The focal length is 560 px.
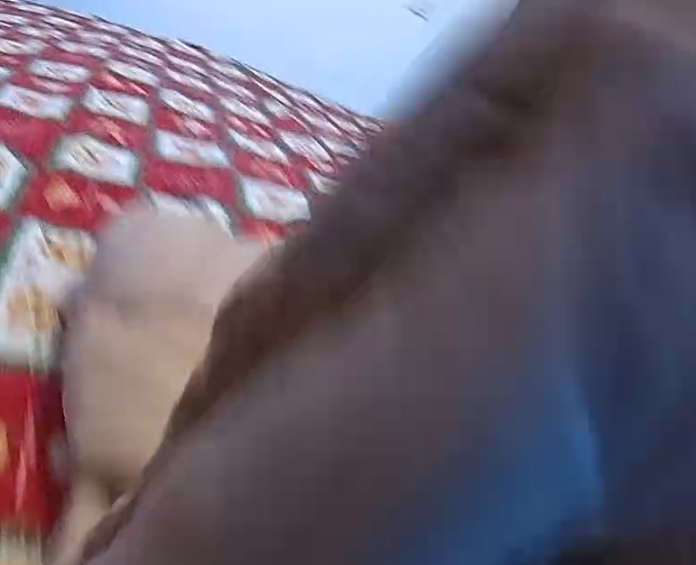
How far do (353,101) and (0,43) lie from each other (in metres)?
1.793

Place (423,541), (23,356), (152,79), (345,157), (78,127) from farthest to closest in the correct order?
(345,157) > (152,79) > (78,127) > (23,356) > (423,541)

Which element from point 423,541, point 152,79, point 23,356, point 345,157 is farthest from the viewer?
point 345,157

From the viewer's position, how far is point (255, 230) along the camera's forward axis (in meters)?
0.493

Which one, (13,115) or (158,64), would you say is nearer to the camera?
(13,115)

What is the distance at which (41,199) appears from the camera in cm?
37.6

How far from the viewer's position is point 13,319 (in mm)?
260

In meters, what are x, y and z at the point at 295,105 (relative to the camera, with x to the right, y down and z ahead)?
(-0.098, -0.382, 1.155)

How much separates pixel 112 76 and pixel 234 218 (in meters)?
0.411

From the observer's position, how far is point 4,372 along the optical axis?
0.228 m

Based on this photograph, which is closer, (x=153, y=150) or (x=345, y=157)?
(x=153, y=150)

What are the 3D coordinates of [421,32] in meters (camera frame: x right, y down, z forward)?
(0.362, -1.080, 2.245)

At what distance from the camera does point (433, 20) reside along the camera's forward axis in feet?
7.310

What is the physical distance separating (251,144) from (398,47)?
1795mm

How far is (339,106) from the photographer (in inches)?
57.20

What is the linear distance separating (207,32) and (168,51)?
1030mm

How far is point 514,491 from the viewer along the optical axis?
0.071 metres

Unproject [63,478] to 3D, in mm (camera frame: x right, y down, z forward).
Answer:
(-118, 82, 202)

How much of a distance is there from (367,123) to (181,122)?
80.5 centimetres

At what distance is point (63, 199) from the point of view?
39.4 centimetres

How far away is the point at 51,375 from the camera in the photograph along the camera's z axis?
0.245 meters
